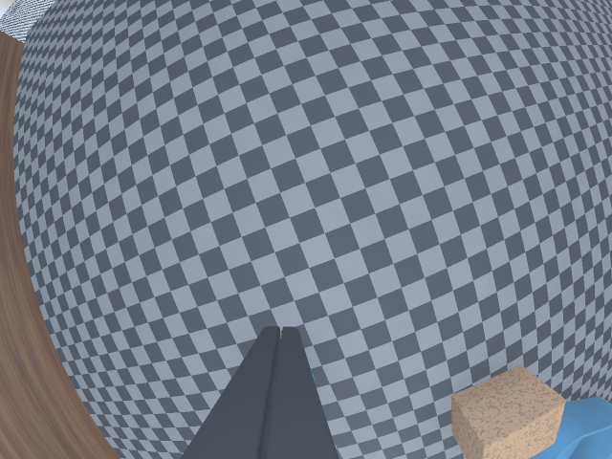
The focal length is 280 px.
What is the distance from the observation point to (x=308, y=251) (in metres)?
0.172

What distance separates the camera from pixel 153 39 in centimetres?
17.8

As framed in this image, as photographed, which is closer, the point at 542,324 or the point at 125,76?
the point at 542,324

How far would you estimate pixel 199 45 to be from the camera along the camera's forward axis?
0.174 metres

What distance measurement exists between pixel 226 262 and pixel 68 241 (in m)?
0.167

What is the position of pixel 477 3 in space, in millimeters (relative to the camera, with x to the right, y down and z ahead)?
(151, -199, 154)

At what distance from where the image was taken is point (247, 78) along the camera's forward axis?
172 mm

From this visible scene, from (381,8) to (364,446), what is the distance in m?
0.346

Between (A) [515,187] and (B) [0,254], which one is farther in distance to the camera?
(B) [0,254]

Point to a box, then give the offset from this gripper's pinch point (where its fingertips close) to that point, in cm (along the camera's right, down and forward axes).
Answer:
(507,416), offset (13.8, 9.1, 4.0)

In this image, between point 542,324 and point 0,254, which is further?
point 0,254

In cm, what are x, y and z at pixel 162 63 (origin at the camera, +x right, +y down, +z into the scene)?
(-11.7, -13.5, 17.7)

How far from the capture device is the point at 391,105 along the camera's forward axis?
0.541 ft

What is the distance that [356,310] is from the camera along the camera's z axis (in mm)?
171

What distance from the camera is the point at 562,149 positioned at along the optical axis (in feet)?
0.502

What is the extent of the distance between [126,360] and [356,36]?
1.045ft

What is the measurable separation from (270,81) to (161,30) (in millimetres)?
127

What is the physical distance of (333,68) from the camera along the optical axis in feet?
0.549
